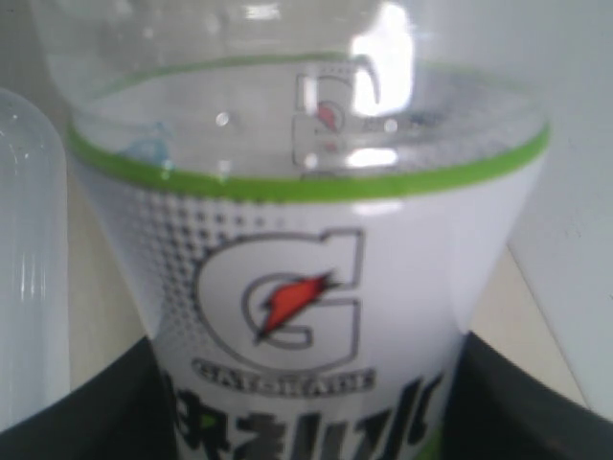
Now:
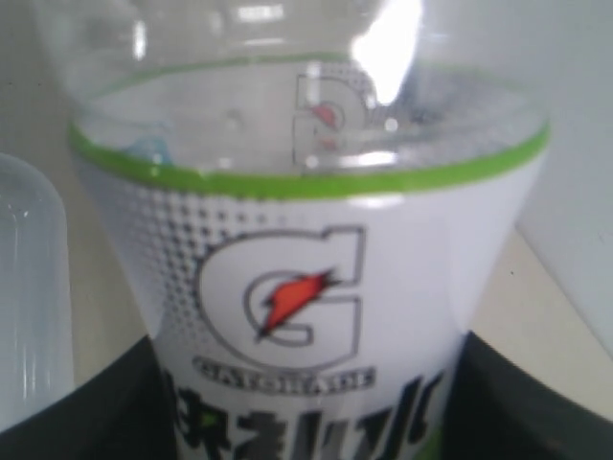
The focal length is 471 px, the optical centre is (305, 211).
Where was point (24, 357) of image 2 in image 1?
[21, 298]
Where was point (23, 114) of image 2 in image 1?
[24, 48]
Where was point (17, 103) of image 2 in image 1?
[19, 34]
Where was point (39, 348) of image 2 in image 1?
[37, 290]
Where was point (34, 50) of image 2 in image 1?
out of view
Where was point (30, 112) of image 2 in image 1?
[31, 46]
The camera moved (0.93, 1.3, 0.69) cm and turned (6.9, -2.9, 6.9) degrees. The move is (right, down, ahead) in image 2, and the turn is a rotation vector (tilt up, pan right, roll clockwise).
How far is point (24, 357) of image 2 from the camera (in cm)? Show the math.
Match in image 1: (21, 298)
Lens distortion: small
Corrected for the turn = (21, 298) rotated by (-6.9, 2.9, -6.9) degrees = (59, 388)
Shift in x = 59 - 24 = 35 px
Pixels from centre = 59 - 305 = -246 px
Depth = (focal length * move right - pixels from centre * move ahead) / shift = (471 * 0.93 - (-246) * 0.69) / 35 = (438.03 - (-169.74)) / 35 = 607.77 / 35 = 17.4 cm
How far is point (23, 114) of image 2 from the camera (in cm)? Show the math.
Match in image 1: (24, 48)
Lens distortion: small
Corrected for the turn = (24, 48) rotated by (-6.9, 2.9, -6.9) degrees = (50, 144)
Shift in y = 144 - 114 = 30 px
Pixels from centre = 144 - 211 = -67 px
Depth = (focal length * move down - pixels from centre * move ahead) / shift = (471 * 1.3 - (-67) * 0.69) / 30 = (612.3 - (-46.23)) / 30 = 658.53 / 30 = 22.0 cm
